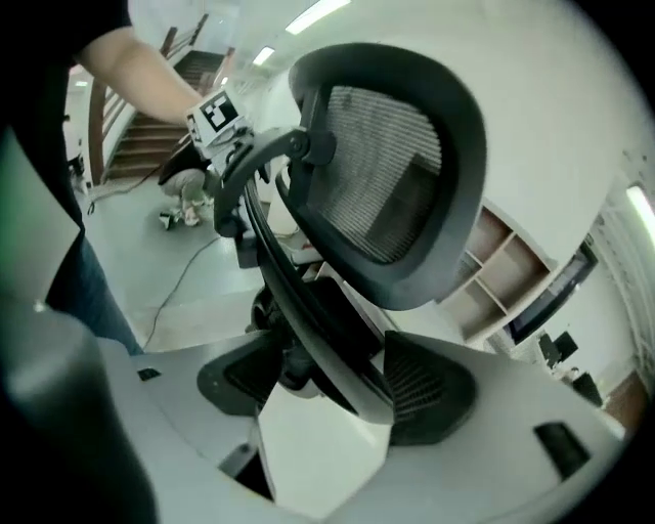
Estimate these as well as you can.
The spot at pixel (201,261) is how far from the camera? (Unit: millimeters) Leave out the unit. 864
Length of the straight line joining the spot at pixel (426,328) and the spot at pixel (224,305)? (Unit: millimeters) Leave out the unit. 1137
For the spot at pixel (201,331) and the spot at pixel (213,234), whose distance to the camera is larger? spot at pixel (213,234)
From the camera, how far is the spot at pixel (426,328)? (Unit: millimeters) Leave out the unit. 625
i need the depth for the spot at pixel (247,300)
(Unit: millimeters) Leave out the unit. 913
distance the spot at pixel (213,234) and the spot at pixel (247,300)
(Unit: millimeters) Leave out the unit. 622
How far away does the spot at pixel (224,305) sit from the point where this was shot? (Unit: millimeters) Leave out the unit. 836
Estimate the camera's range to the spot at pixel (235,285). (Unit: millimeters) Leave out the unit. 866
